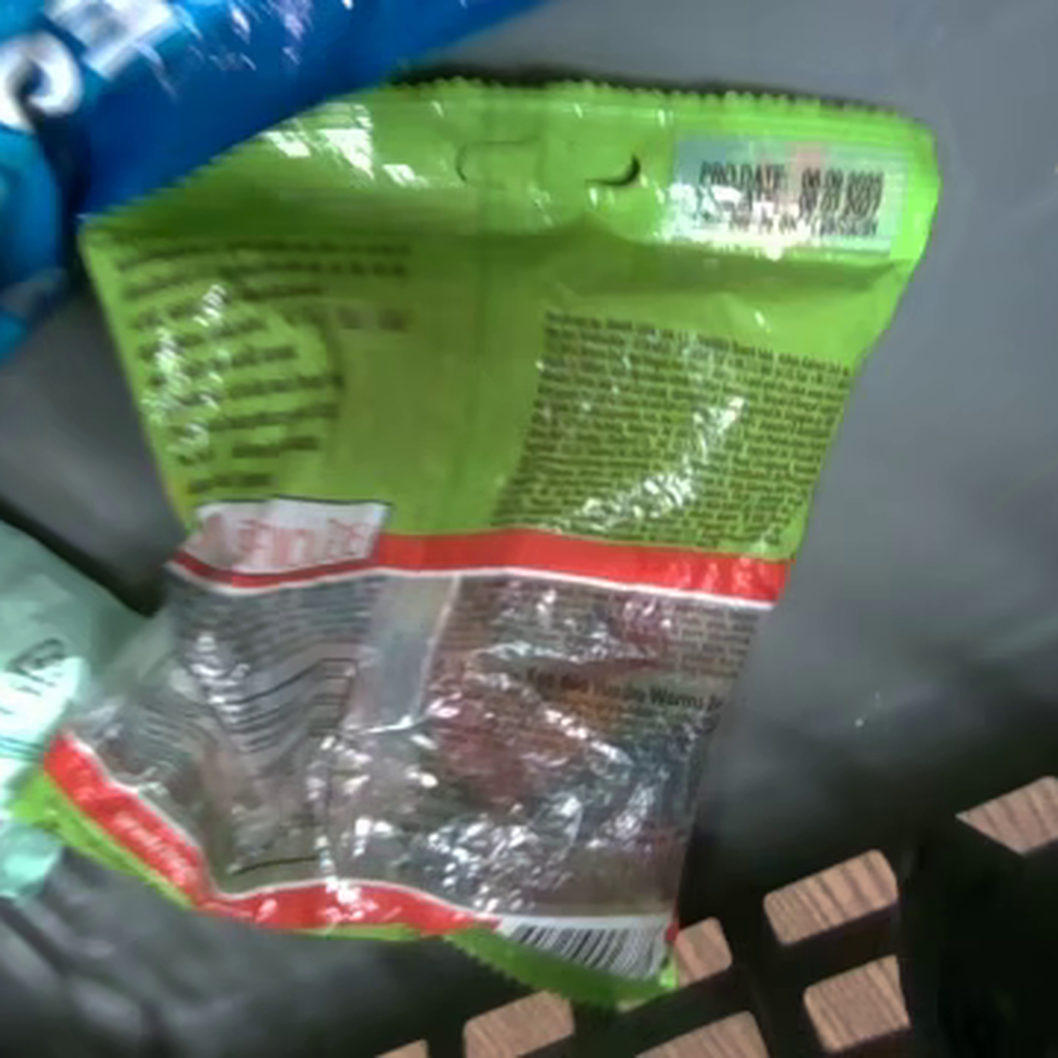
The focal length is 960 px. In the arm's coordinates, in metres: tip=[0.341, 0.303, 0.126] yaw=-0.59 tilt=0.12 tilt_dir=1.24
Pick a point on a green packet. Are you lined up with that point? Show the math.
Green packet: at (480, 530)
Going straight down, the gripper lands at: (431, 594)
Error right in the image ≈ 0.008 m
Error up in the image ≈ 0.011 m
Image right, in the arm's axes = (cos(yaw), sin(yaw)) = (cos(-0.59), sin(-0.59)) = (0.831, -0.556)
Image up, in the arm's axes = (-sin(yaw), cos(yaw)) = (0.556, 0.831)
Move = error right × image right + error up × image up = 0.008 × (0.831, -0.556) + 0.011 × (0.556, 0.831) = (0.013, 0.005) m
Goal = tip + move = (0.341, 0.303) + (0.013, 0.005) = (0.354, 0.308) m
Length of the move = √(0.013² + 0.005²) = 0.014 m
Lined up (within 0.02 m)? 0.014 < 0.02, so yes
